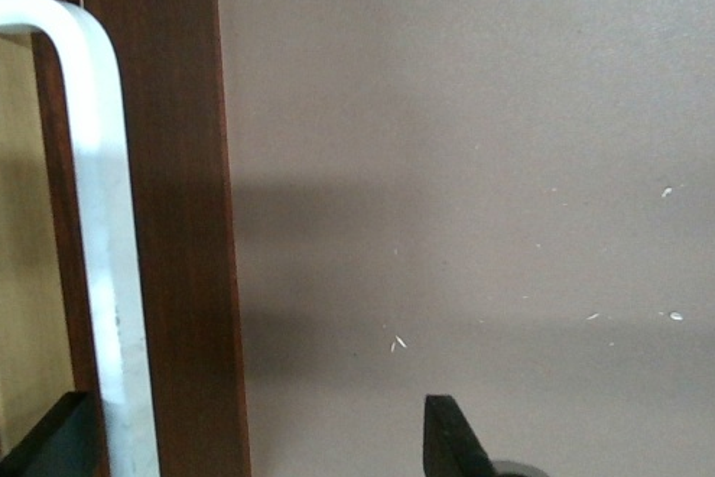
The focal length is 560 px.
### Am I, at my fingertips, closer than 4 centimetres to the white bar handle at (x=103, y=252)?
nope

